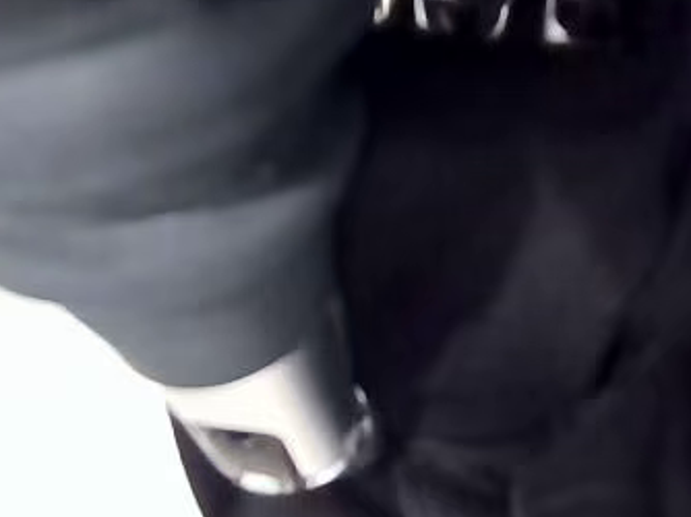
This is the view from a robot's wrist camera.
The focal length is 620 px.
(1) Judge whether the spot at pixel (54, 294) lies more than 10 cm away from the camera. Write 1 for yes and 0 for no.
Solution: 0
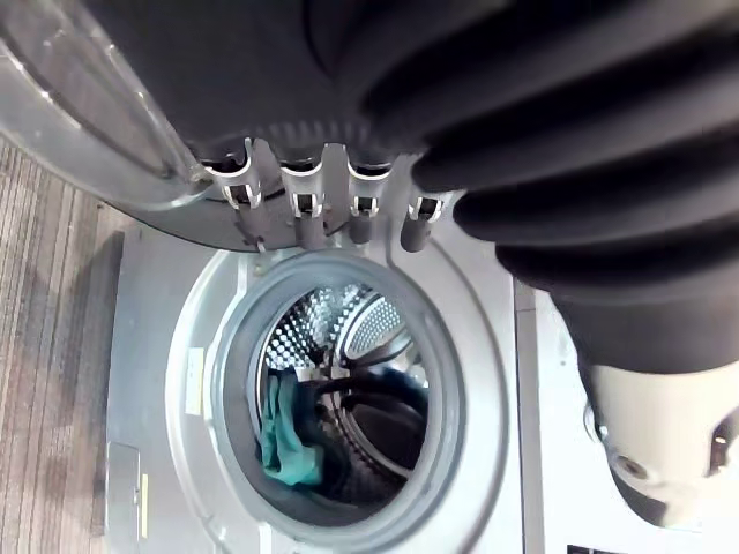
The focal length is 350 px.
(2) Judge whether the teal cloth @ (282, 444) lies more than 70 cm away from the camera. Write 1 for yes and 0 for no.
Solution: 0
